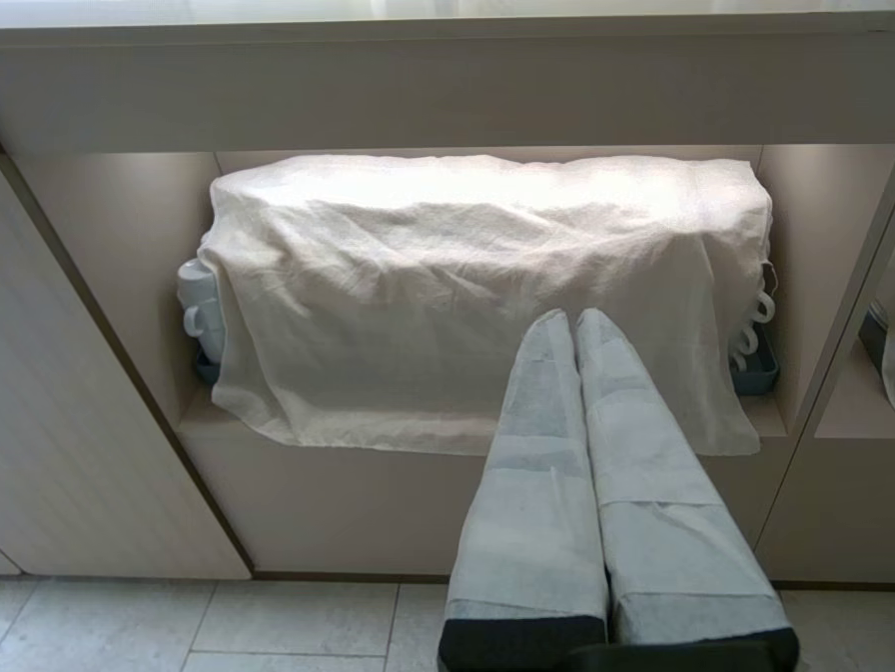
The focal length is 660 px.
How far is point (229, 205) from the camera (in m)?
0.888
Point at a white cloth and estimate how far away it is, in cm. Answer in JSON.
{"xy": [394, 261], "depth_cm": 82.9}
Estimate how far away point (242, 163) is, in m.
0.931
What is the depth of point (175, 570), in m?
1.097
